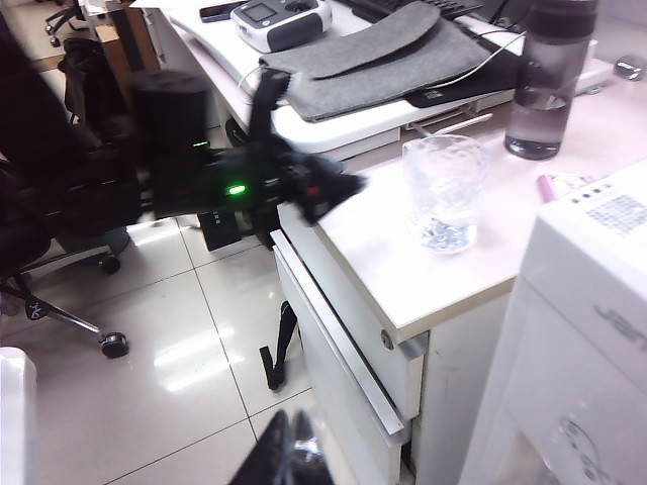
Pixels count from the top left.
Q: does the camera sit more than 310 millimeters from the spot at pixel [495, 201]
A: yes
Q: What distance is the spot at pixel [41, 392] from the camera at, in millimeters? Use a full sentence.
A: The estimated depth of the spot at pixel [41, 392] from the camera is 1285 millimeters.
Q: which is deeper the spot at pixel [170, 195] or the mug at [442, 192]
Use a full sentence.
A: Comparing the spot at pixel [170, 195] with the mug at [442, 192], the object at greater depth is the mug at [442, 192].
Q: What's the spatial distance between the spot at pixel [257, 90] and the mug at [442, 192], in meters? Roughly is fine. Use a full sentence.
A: The direct distance between the spot at pixel [257, 90] and the mug at [442, 192] works out to 0.19 meters.
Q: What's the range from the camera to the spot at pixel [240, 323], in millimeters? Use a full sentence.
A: The spot at pixel [240, 323] is at a depth of 1406 millimeters.
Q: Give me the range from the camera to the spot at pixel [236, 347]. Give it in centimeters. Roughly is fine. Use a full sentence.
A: From where the picture was taken, the spot at pixel [236, 347] is about 134 centimeters away.
